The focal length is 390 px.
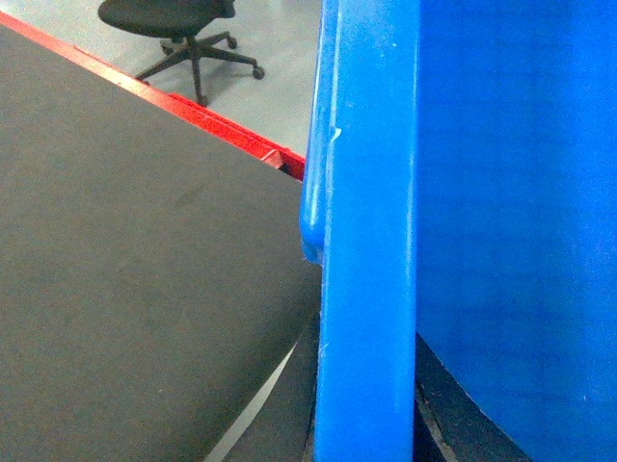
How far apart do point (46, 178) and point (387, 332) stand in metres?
0.603

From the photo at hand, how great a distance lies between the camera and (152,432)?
31.6 centimetres

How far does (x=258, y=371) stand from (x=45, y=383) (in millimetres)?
189

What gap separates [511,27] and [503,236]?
0.127 metres

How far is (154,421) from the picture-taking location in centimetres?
32.1

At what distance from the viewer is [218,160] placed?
0.517 meters

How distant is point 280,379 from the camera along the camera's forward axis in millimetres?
77

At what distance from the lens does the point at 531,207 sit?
8.69 inches

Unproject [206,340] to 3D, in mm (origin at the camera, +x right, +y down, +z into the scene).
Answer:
(-104, 95, 364)

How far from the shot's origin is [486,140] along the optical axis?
0.226m

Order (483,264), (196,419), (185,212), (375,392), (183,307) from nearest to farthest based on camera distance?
1. (375,392)
2. (483,264)
3. (196,419)
4. (183,307)
5. (185,212)

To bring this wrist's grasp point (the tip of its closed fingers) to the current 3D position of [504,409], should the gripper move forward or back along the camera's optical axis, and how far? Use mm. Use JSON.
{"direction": "forward", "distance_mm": 103}

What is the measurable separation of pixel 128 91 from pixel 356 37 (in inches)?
23.24

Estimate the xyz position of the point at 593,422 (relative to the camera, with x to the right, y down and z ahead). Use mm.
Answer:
(133, 89, 188)

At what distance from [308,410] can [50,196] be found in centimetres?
55.5

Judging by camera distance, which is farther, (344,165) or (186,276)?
(186,276)

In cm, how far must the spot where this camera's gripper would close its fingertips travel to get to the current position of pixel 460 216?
13.9

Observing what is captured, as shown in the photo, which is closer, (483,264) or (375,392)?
(375,392)

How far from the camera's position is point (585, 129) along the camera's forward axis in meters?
0.222

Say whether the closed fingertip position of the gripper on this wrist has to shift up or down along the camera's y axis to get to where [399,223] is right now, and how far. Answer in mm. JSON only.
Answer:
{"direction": "up", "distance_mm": 25}

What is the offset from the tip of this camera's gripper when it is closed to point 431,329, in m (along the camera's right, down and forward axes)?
(0.050, 0.025, 0.104)

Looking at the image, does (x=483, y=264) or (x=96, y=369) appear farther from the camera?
(x=96, y=369)

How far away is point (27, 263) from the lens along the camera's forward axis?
42.6cm

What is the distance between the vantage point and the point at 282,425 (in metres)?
0.068

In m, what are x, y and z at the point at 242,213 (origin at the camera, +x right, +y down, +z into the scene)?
(-0.089, -0.030, 0.459)

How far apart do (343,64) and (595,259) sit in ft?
0.677

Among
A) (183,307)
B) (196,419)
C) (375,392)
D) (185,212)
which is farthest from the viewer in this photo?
(185,212)
